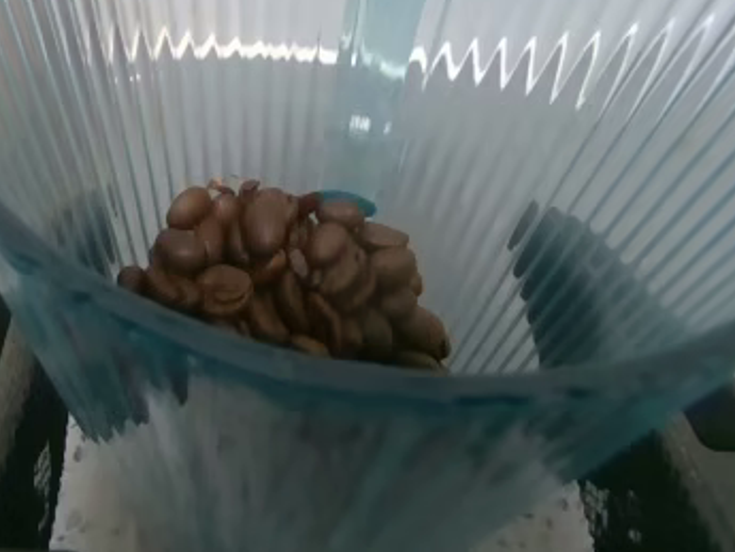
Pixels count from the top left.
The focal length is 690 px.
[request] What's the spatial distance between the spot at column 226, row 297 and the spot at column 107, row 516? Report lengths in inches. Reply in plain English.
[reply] Around 2.5 in, point to point.
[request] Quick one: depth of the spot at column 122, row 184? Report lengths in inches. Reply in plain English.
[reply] Around 4.7 in.
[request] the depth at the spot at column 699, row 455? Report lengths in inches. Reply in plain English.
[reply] Depth: 3.3 in.
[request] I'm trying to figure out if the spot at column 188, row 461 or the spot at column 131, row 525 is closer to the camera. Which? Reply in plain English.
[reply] Going with the spot at column 188, row 461.
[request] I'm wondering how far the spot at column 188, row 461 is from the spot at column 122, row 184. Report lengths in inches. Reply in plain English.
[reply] ~2.7 in
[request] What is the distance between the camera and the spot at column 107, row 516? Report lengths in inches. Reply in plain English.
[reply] Looks like 5.4 in.
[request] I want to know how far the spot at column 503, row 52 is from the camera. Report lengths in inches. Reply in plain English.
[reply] That's 5.0 in.
